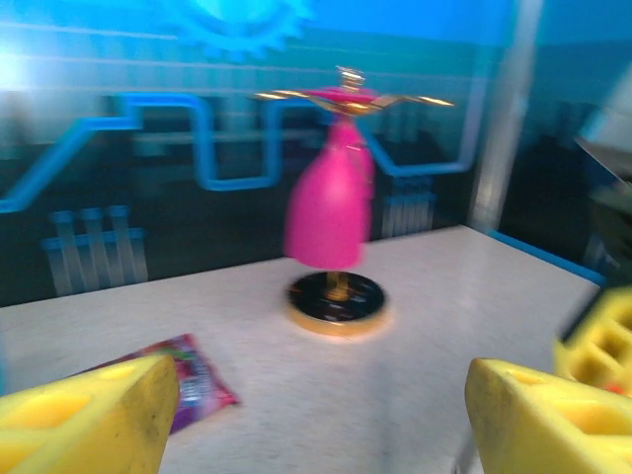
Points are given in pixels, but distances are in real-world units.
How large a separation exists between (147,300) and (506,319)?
1.775 ft

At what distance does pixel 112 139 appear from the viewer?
1.806ft

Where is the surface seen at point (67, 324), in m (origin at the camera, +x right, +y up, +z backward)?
(-0.341, -0.121, -0.523)

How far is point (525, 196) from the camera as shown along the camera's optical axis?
86.4 cm

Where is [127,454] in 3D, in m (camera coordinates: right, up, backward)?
(-0.036, -0.042, -0.073)

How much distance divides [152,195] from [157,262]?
0.116 metres

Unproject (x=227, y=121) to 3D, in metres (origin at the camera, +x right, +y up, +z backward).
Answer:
(-0.142, 0.183, -0.615)

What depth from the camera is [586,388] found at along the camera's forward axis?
74mm

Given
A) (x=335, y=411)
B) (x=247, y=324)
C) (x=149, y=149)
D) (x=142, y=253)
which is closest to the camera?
(x=335, y=411)

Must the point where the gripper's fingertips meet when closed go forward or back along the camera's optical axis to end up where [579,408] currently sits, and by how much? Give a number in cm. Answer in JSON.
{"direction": "back", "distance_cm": 2.2}

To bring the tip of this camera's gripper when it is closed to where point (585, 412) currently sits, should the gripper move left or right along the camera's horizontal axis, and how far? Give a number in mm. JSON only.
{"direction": "right", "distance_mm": 49}

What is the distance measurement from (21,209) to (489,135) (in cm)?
90.8

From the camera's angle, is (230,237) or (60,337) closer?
(60,337)

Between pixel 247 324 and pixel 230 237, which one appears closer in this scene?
pixel 247 324

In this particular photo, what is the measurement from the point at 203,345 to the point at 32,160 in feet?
1.128

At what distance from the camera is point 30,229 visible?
0.544 m

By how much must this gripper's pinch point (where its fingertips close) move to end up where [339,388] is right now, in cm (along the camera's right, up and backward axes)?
(2.5, -13.7, -33.8)

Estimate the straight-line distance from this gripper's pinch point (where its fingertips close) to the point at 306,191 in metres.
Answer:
0.299

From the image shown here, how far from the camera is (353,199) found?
38.2 centimetres

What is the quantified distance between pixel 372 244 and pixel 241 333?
0.390m

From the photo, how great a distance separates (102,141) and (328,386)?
1.497 ft

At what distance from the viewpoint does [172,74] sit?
1.825 feet

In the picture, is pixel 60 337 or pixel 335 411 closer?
pixel 335 411

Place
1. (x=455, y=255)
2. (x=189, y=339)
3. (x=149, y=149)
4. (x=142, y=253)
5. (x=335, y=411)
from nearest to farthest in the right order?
(x=335, y=411) → (x=189, y=339) → (x=149, y=149) → (x=142, y=253) → (x=455, y=255)

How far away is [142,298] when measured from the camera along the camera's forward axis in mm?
590

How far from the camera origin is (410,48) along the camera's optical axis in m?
0.717

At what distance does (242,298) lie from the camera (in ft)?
1.967
